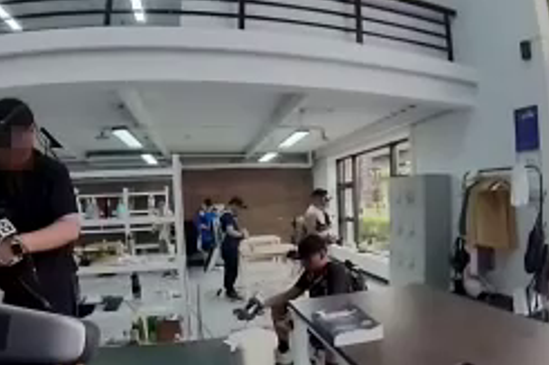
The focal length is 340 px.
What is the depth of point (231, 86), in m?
3.010
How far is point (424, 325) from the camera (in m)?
1.258
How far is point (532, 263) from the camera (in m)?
2.755
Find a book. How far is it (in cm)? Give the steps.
Pixel: (350, 323)
Endpoints: (316, 330), (378, 322)
Span in pixels = sqrt((378 - 316)**2 + (330 - 322)**2) = 63 px
Real span ~ 23.0 cm
Distance = focal length * real span / span in pixels = 340 * 23.0 / 63 = 124.1 cm
